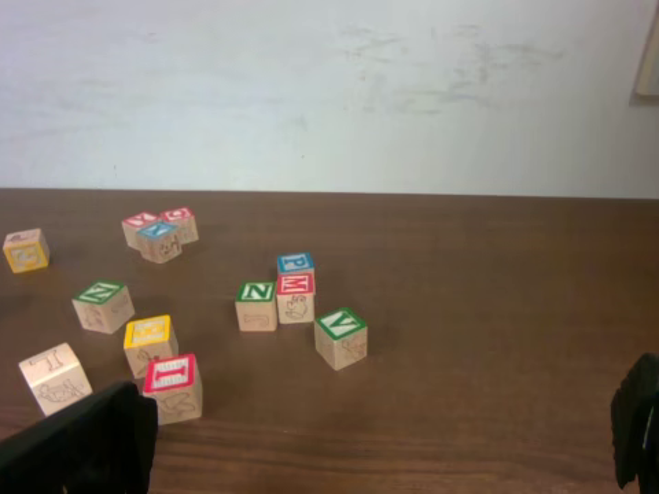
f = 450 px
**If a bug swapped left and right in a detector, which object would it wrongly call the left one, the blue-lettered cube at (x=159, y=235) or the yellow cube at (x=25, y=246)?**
the blue-lettered cube

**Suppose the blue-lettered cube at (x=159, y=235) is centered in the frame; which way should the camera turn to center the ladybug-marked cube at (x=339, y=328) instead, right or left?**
right

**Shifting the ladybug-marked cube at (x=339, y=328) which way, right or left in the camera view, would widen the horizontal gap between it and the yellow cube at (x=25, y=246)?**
right

